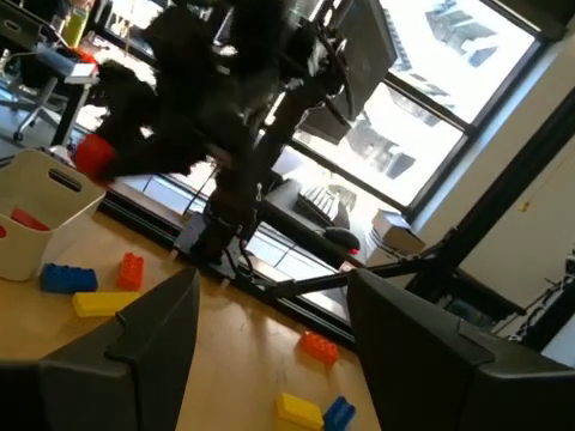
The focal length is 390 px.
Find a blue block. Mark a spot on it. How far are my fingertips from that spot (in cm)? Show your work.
Where the fingertips would meet: pixel (269, 286), depth ≈ 11.0 cm
Blue block: pixel (66, 280), depth ≈ 48.3 cm
Forward = object depth − fingertip depth = 48.3 − 11.0 = 37.3 cm
Right of the fingertips ≈ -21.9 cm
Down from the fingertips ≈ 5.8 cm
Distance = √(forward² + right² + down²) = √(37.3² + (-21.9)² + 5.8²) = 43.6 cm
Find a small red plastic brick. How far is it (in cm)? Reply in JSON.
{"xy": [132, 263], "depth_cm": 58.1}
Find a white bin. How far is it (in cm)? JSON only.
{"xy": [40, 186], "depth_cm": 58.6}
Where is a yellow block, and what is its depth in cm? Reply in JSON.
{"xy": [98, 304], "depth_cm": 48.1}
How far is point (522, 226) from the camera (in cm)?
293.2
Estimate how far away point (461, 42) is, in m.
3.074
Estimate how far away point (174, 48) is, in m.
0.310
